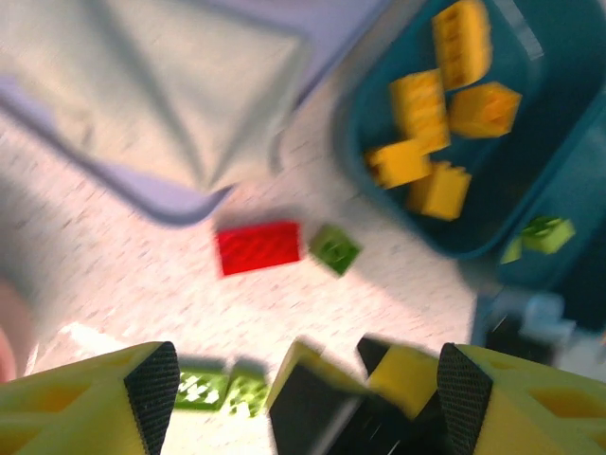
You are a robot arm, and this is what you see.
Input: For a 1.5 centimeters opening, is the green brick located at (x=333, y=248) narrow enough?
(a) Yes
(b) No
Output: (b)
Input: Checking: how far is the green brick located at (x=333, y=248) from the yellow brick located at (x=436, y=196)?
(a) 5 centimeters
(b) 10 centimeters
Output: (b)
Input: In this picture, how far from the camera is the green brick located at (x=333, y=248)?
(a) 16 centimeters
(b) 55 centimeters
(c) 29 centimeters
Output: (c)
